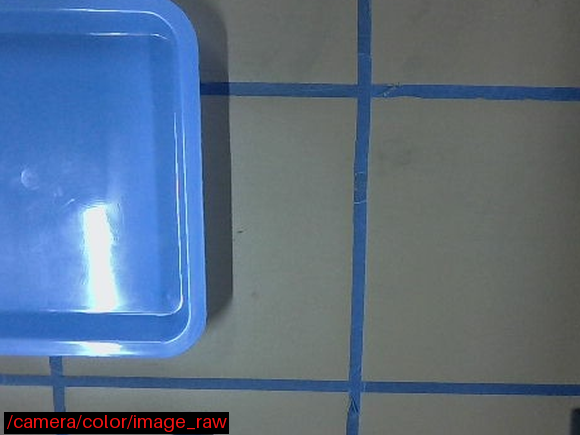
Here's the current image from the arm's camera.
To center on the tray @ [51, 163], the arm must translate left.
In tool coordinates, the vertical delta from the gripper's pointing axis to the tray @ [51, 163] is 6.9 cm up.
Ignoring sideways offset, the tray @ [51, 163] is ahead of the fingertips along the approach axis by 29.4 cm.
